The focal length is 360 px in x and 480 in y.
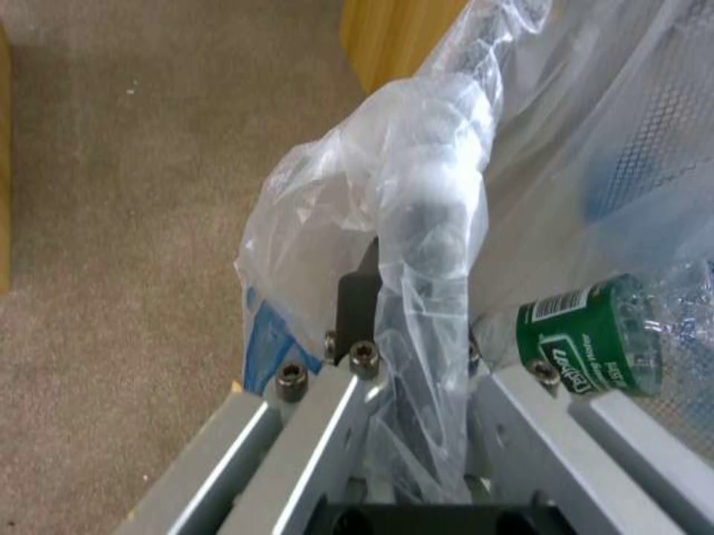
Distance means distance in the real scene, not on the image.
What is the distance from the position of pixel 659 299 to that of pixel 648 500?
0.157 metres

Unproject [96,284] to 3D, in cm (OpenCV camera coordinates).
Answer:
(-36.3, 1.5, 50.0)

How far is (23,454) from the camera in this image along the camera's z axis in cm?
40.0

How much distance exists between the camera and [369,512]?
0.206 ft

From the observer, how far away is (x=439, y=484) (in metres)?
0.093

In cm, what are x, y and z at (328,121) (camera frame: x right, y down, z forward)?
(-6.2, -23.4, 76.8)

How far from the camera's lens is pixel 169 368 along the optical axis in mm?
479

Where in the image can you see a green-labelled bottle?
(592, 337)

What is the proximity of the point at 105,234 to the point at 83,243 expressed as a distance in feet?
0.095

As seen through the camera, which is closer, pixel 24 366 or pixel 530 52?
pixel 530 52

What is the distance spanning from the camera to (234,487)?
0.072 metres

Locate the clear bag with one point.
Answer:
(416, 224)

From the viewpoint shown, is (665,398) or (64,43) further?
(64,43)

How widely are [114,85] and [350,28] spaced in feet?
1.636

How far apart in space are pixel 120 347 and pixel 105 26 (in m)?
0.535

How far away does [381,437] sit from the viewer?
9.7cm

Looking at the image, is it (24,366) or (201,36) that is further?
(201,36)

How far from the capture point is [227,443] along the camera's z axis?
0.074 meters

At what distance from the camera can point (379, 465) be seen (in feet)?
0.318
